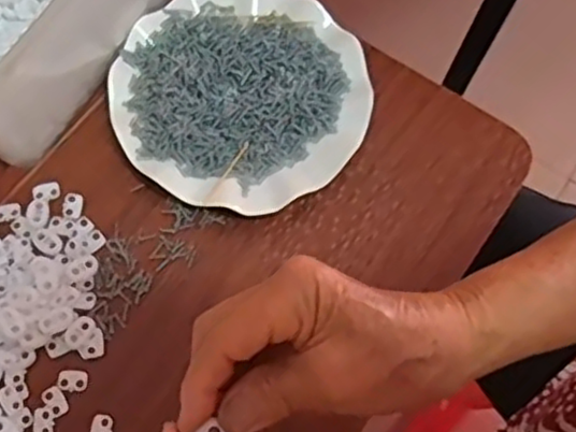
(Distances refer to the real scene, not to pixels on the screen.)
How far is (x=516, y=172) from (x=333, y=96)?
14.9 cm

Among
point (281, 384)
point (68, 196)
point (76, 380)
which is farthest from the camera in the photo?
point (68, 196)

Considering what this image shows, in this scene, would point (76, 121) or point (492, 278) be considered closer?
point (492, 278)

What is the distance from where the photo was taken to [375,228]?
52.3 centimetres

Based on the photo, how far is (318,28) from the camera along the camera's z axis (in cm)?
55.7

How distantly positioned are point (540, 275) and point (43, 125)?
1.160 feet

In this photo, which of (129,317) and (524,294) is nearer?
(524,294)

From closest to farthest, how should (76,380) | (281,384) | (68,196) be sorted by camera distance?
1. (281,384)
2. (76,380)
3. (68,196)

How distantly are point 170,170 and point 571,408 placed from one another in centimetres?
28.1

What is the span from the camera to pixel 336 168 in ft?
1.659

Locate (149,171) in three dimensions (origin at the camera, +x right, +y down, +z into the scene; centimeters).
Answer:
(-9.5, -3.1, 49.4)

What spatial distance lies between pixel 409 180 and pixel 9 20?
0.316 meters

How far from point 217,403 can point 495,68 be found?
235.9 centimetres

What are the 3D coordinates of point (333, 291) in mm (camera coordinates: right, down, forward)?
(18, 30, 295)

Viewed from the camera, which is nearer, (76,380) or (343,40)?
(76,380)

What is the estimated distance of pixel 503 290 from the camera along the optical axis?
314 millimetres

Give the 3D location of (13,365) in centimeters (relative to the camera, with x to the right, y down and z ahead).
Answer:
(-17.5, 9.6, 45.2)

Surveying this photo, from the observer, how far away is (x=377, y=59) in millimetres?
567

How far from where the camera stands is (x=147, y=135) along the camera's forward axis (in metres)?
0.505

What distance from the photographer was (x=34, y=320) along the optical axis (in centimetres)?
45.8

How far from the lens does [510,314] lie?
1.014ft

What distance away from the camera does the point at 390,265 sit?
0.509m

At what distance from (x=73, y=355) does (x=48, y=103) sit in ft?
0.596
